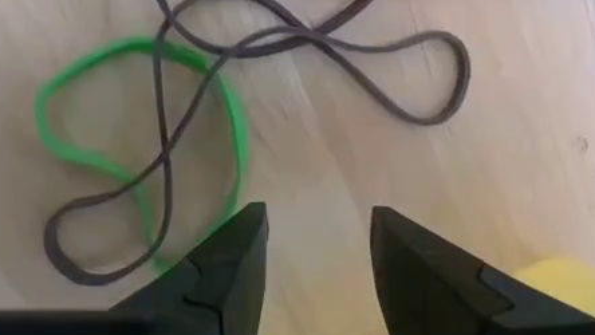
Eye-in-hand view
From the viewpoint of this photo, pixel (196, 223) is 12 cm away.
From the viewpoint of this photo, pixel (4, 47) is 10 cm away.
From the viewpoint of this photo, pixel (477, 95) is 13 cm away.
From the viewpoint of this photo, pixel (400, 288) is 9 cm away.
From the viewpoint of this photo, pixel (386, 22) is 12 cm away.
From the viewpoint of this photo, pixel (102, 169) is 11 cm away.
